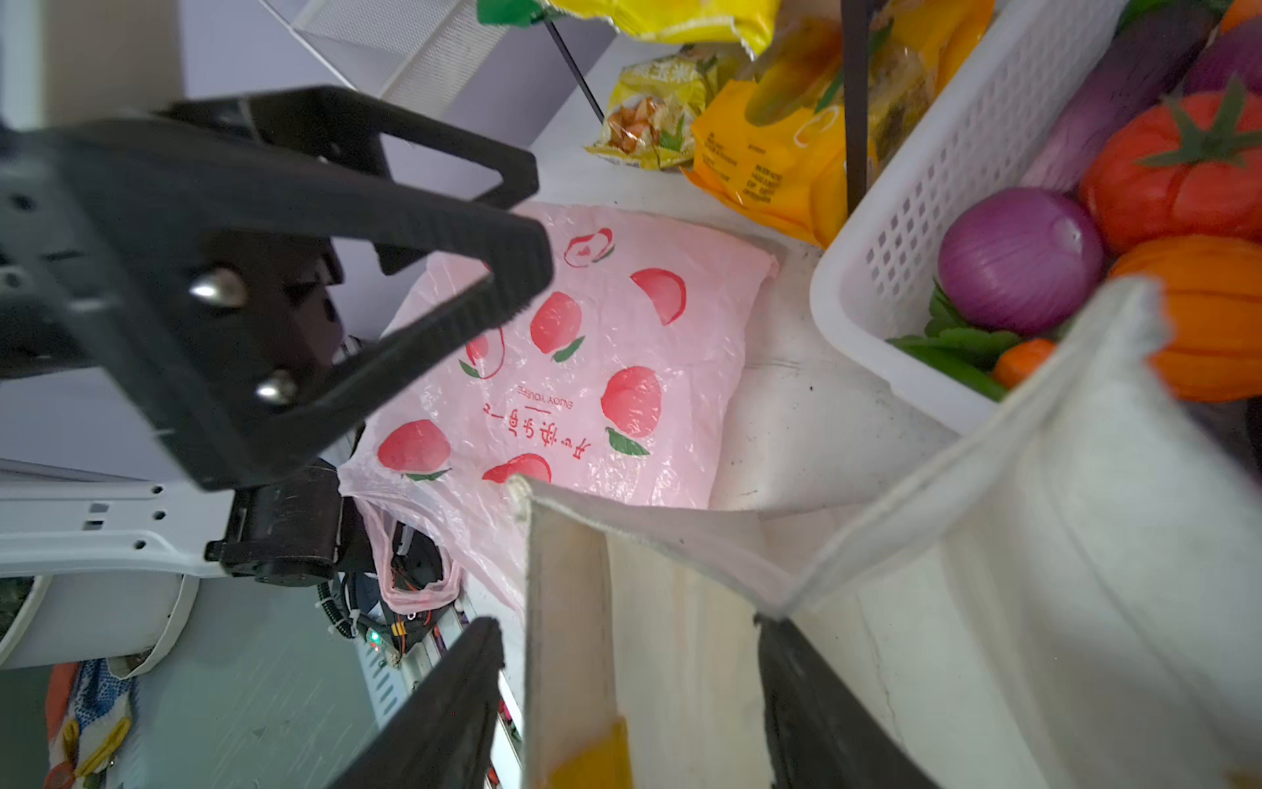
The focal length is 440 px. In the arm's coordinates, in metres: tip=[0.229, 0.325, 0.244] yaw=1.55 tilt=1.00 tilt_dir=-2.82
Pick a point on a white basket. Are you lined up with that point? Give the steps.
White basket: at (966, 154)
Spot straight below the gripper: (786, 617)
Offset right in the image ~ 0.143 m
Offset up in the image ~ 0.211 m
Image right, in the arm's axes = (cos(yaw), sin(yaw)) = (cos(1.55), sin(1.55)) = (0.021, 1.000)
Image up, in the arm's axes = (-sin(yaw), cos(yaw)) = (-1.000, 0.021)
Move = offset right * image right + offset up * image up = 0.143 * (0.021, 1.000) + 0.211 * (-1.000, 0.021) = (-0.208, 0.147) m
Target = tip + move = (0.229, 0.325) + (-0.208, 0.147) = (0.021, 0.472) m
Distance to move = sqrt((-0.208)**2 + 0.147**2) = 0.255 m
Lined up (within 0.02 m)? 0.255 >= 0.02, so no
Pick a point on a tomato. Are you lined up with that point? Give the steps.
Tomato: at (1145, 187)
Spot straight below the gripper: (786, 617)
Offset right in the image ~ 0.205 m
Offset up in the image ~ 0.172 m
Image right, in the arm's axes = (cos(yaw), sin(yaw)) = (cos(1.55), sin(1.55)) = (0.021, 1.000)
Image up, in the arm's axes = (-sin(yaw), cos(yaw)) = (-1.000, 0.021)
Move = offset right * image right + offset up * image up = 0.205 * (0.021, 1.000) + 0.172 * (-1.000, 0.021) = (-0.168, 0.209) m
Target = tip + move = (0.229, 0.325) + (-0.168, 0.209) = (0.061, 0.534) m
Distance to move = sqrt((-0.168)**2 + 0.209**2) = 0.268 m
Lined up (within 0.02 m)? 0.268 >= 0.02, so no
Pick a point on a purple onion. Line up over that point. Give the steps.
Purple onion: at (1023, 250)
Spot straight below the gripper: (786, 617)
Offset right in the image ~ 0.152 m
Offset up in the image ~ 0.154 m
Image right, in the arm's axes = (cos(yaw), sin(yaw)) = (cos(1.55), sin(1.55)) = (0.021, 1.000)
Image up, in the arm's axes = (-sin(yaw), cos(yaw)) = (-1.000, 0.021)
Move = offset right * image right + offset up * image up = 0.152 * (0.021, 1.000) + 0.154 * (-1.000, 0.021) = (-0.151, 0.155) m
Target = tip + move = (0.229, 0.325) + (-0.151, 0.155) = (0.078, 0.480) m
Distance to move = sqrt((-0.151)**2 + 0.155**2) = 0.216 m
Lined up before moving (within 0.02 m)? 0.216 >= 0.02, so no
